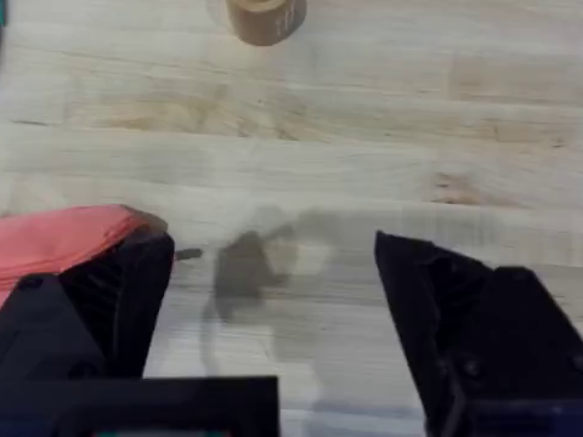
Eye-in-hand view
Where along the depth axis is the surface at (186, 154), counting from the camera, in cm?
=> around 38.1 centimetres
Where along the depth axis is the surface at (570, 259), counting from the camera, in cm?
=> around 38.5 centimetres
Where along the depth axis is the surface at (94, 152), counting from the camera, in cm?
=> around 37.8 centimetres
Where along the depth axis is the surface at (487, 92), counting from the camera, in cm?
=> around 39.5 centimetres
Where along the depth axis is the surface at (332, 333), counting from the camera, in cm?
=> around 37.4 centimetres
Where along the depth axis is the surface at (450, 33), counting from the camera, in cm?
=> around 39.8 centimetres
